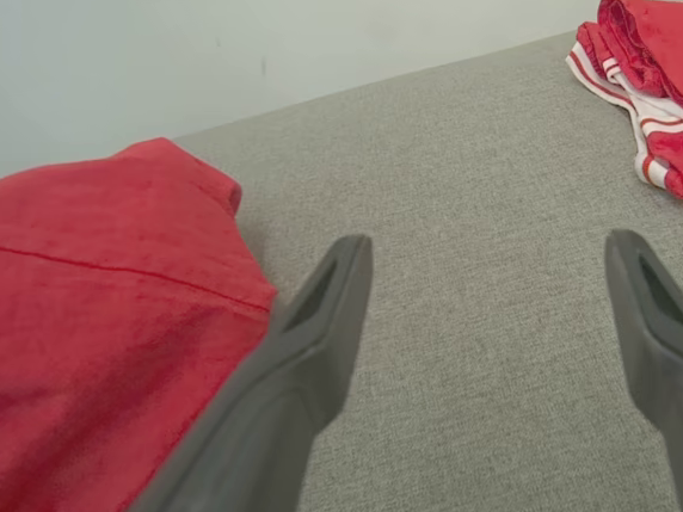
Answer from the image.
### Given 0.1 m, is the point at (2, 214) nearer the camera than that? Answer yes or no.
No

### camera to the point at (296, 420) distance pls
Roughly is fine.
0.08 m

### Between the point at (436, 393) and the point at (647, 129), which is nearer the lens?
The point at (436, 393)

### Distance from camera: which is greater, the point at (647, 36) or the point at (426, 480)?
The point at (647, 36)

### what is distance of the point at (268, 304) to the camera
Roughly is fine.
0.25 m

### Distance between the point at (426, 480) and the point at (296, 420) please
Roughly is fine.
0.12 m

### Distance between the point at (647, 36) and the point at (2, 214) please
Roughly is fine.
0.30 m

